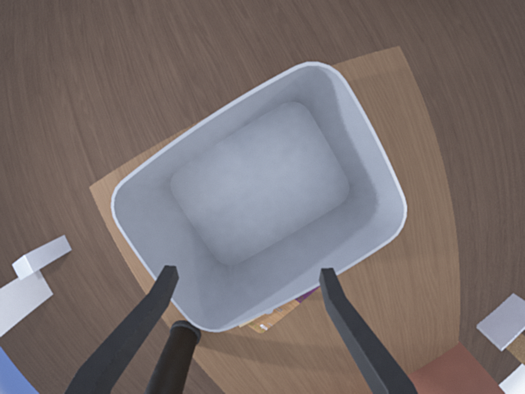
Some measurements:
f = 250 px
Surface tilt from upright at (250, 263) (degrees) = 0
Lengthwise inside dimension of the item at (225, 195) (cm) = 35.4
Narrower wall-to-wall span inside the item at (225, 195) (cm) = 25.6
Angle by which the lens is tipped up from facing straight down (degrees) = 10
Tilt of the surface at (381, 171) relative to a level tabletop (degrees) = 90
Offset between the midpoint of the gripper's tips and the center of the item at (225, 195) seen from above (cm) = 0.5
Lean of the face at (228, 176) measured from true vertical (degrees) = 90
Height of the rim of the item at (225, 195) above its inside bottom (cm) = 23.4
